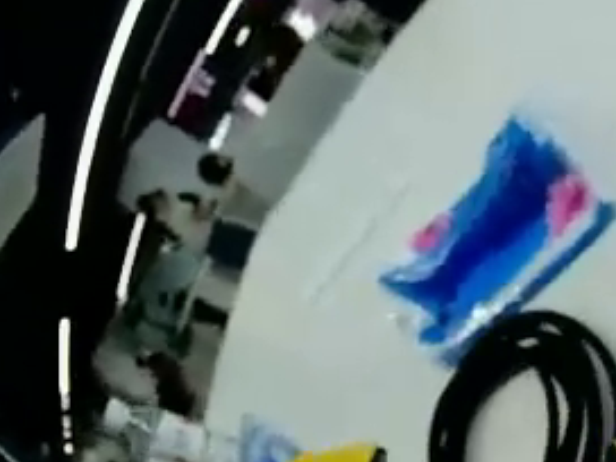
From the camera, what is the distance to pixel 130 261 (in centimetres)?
517.2

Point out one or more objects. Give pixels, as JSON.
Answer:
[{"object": "coiled black cable", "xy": [528, 440]}]

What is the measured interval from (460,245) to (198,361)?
17.027 ft

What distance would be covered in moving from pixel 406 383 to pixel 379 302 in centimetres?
10.0

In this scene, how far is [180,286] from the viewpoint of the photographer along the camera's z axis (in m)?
4.999

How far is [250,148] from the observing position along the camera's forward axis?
1.302 m

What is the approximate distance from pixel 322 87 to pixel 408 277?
0.961 m

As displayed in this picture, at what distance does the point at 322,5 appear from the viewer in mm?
3176

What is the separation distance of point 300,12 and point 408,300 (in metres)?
3.366

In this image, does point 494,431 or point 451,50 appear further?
point 451,50

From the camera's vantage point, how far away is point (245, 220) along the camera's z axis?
2983 millimetres

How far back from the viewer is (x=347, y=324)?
41.4cm

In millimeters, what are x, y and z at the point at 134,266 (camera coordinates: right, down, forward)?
(-1994, 372, 5180)

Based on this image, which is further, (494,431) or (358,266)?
(358,266)

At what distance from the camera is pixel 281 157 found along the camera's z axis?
4.182 feet

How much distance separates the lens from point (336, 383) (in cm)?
38.0

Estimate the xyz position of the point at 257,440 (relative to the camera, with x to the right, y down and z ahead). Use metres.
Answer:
(-0.067, 0.214, 0.473)

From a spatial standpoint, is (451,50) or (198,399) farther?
(198,399)
